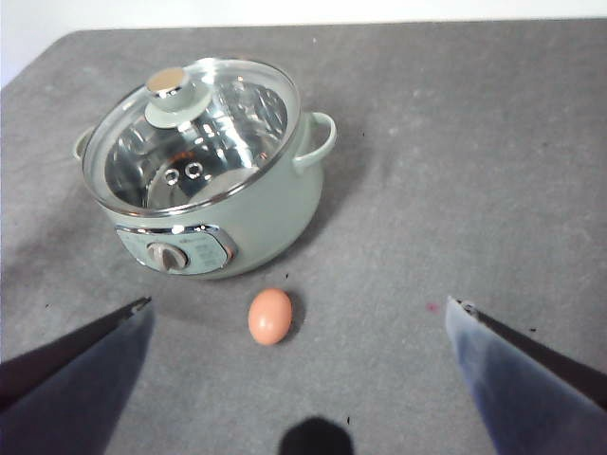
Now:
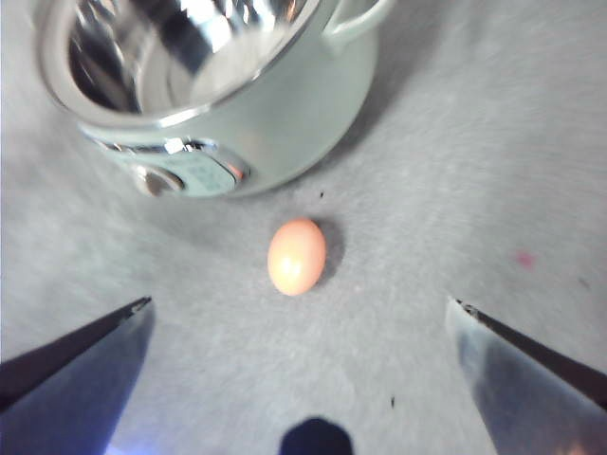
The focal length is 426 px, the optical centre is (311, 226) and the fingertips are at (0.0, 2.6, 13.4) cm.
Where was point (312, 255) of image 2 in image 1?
[282, 314]
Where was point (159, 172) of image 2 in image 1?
[173, 248]
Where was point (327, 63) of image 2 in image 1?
[294, 179]
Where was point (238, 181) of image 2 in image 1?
[228, 259]
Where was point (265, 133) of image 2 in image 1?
[252, 223]
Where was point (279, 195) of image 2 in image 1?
[254, 278]
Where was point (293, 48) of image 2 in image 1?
[274, 167]
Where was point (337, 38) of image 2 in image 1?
[300, 163]
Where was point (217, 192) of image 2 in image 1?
[212, 268]
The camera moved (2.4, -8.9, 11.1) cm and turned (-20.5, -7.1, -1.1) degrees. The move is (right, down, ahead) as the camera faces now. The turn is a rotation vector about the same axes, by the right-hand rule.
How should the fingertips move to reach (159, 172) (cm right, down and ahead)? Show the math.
In image 1: (173, 248)
Lens distortion: small
Corrected for the turn = (173, 248) rotated by (20.5, 7.1, 1.1) degrees = (226, 91)
Shift in y = 91 - 172 = -81 px
Pixels from centre = 91 - 226 = -135 px
Depth = (focal length × move down - pixels from centre × move ahead) / shift = (426 × (-8.9) - (-135) × 11.1) / (-81) = (-3791.4 - (-1498.5)) / (-81) = -2292.9 / (-81) = 28.3 cm
Right of the camera = (x - centre x) × depth / focal length = (159 - 311) × 28.3 / 426 = -10.1 cm
Down from the camera = (y - centre y) × depth / focal length = (172 - 226) × 28.3 / 426 = -3.6 cm
From the fingertips = (right, down, depth) - fingertips = (-10.1, -3.6, 28.3) - (0.0, 2.6, 13.4) = (-10.1, -6.2, 14.9) cm
Between the fingers? no
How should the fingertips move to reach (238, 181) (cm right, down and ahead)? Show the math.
In image 1: (228, 259)
Lens distortion: small
Corrected for the turn = (228, 259) rotated by (20.5, 7.1, 1.1) degrees = (281, 103)
Shift in y = 103 - 181 = -78 px
Pixels from centre = 103 - 226 = -123 px
Depth = (focal length × move down - pixels from centre × move ahead) / shift = (426 × (-8.9) - (-123) × 11.1) / (-78) = (-3791.4 - (-1365.3)) / (-78) = -2426.1 / (-78) = 31.1 cm
Right of the camera = (x - centre x) × depth / focal length = (238 - 311) × 31.1 / 426 = -5.3 cm
Down from the camera = (y - centre y) × depth / focal length = (181 - 226) × 31.1 / 426 = -3.3 cm
From the fingertips = (right, down, depth) - fingertips = (-5.3, -3.3, 31.1) - (0.0, 2.6, 13.4) = (-5.3, -5.9, 17.7) cm
Between the fingers? no
